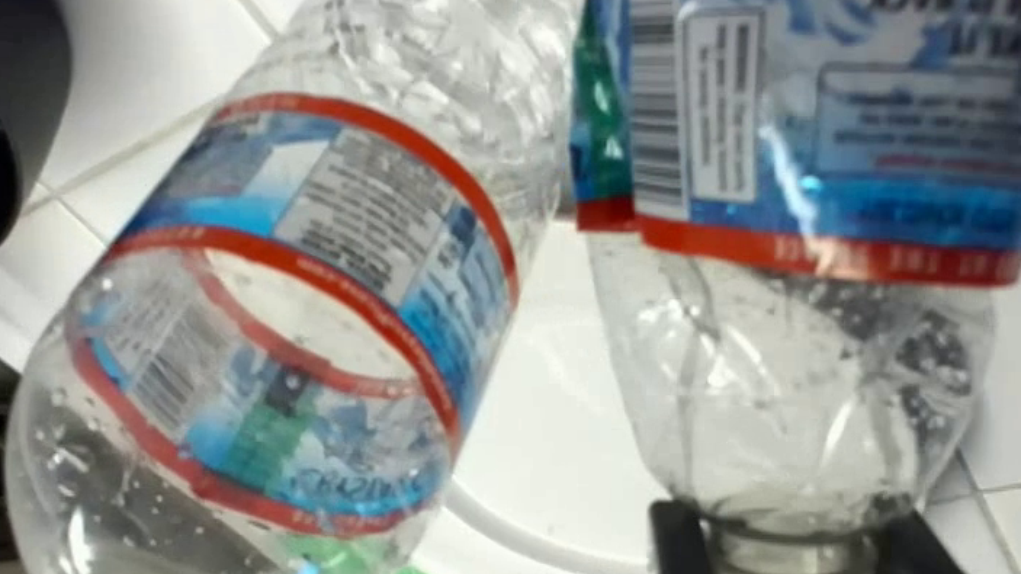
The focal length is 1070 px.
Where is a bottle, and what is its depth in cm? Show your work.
Location: (262, 359)
Edges: (103, 257), (474, 407)
Size in pixels = √((474 − 103)² + (407 − 257)²) = 400 px
Real size ≈ 5.9 cm
Depth = focal length × real size ÷ size in pixels = 1070 × 5.9 ÷ 400 = 15.8 cm
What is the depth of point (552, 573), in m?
0.430
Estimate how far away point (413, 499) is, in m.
0.161
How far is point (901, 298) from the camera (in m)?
0.134
